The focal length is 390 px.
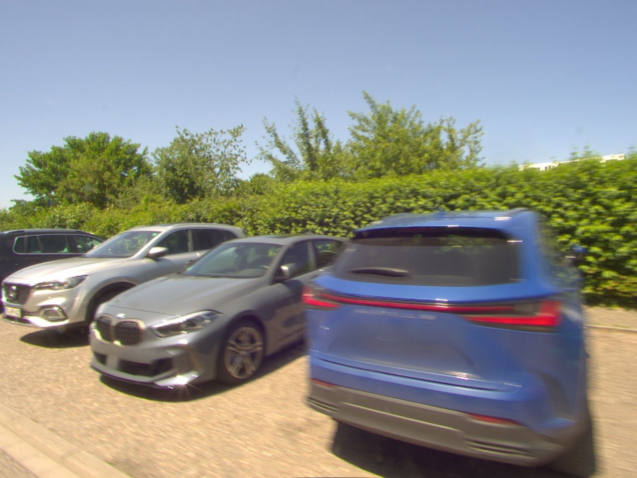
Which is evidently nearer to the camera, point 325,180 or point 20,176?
point 325,180

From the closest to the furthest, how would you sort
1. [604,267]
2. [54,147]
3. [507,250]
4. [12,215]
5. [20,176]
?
[507,250] → [604,267] → [12,215] → [20,176] → [54,147]

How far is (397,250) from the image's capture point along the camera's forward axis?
257 cm

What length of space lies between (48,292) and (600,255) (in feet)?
27.7

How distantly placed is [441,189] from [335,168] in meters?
4.41

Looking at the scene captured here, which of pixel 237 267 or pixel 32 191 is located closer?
pixel 237 267

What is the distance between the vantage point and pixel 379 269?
8.73ft

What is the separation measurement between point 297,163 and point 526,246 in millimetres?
10694

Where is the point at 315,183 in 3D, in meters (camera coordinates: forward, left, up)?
(9.97, 0.08, 1.36)

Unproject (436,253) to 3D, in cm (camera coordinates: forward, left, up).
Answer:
(287, -88, -11)

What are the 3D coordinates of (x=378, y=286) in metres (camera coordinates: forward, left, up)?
(2.24, -0.35, -0.27)

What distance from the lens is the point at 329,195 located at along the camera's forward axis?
31.0 ft

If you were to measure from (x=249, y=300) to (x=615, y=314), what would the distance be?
5835mm

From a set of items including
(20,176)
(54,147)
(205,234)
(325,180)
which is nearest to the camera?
(205,234)

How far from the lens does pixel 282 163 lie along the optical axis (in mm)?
10970

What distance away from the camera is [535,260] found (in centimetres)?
221

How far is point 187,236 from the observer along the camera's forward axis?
24.4ft

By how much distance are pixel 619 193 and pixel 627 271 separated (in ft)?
4.27

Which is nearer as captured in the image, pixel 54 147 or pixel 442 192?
pixel 442 192

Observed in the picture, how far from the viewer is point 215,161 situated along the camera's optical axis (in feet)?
84.9

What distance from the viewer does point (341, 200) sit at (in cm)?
921

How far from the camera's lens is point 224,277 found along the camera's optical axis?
4.79 meters

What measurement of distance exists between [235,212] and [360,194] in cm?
429
